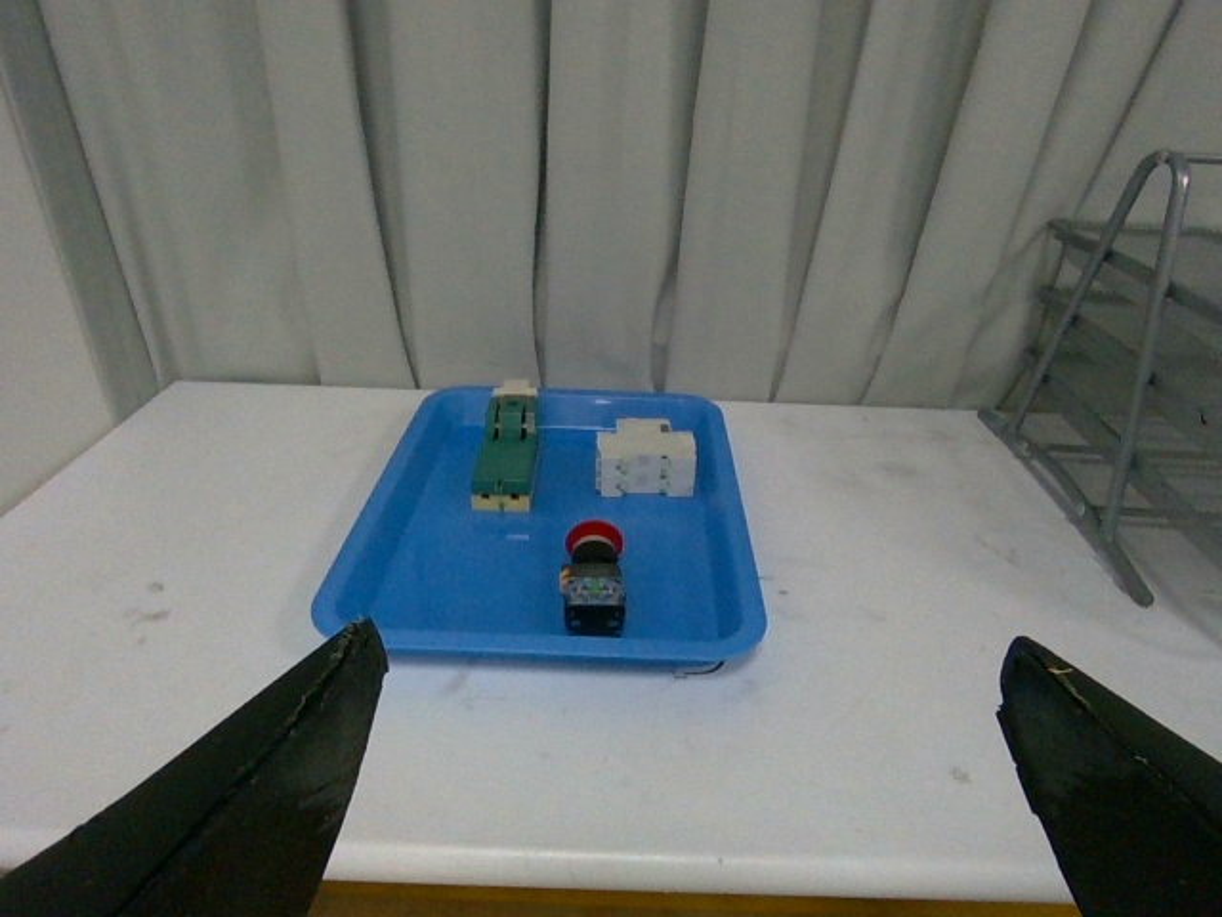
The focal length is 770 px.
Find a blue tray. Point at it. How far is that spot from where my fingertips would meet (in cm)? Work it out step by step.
Where the fingertips would meet: pixel (677, 630), depth: about 10.2 cm
Blue tray: pixel (442, 575), depth: about 50.8 cm
Forward = object depth - fingertip depth = 50.8 - 10.2 = 40.6 cm
Right of the fingertips: about -12.1 cm
Down from the fingertips: about 5.0 cm
Straight-line distance = sqrt(forward^2 + right^2 + down^2) = sqrt(40.6^2 + (-12.1)^2 + 5.0^2) = 42.7 cm
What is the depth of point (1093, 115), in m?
0.586
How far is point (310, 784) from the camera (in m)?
0.081
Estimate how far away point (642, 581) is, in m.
0.509
